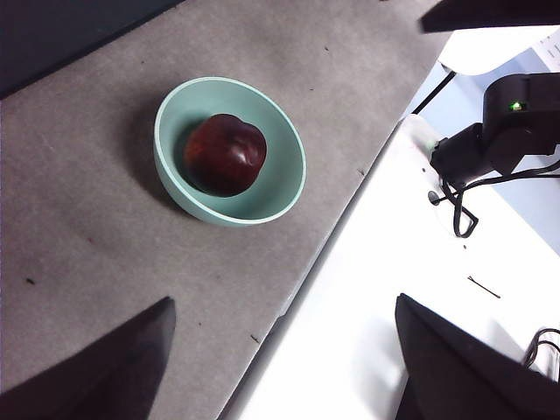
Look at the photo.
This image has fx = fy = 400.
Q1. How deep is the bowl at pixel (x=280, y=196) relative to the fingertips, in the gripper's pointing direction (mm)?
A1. Approximately 199 millimeters.

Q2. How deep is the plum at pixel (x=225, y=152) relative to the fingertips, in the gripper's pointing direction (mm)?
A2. Approximately 180 millimeters.

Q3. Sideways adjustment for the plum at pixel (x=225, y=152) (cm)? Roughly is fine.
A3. Left 5 centimeters.

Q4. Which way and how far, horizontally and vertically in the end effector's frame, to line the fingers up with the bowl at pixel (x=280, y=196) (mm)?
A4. Left 6 millimeters and down 31 millimeters.

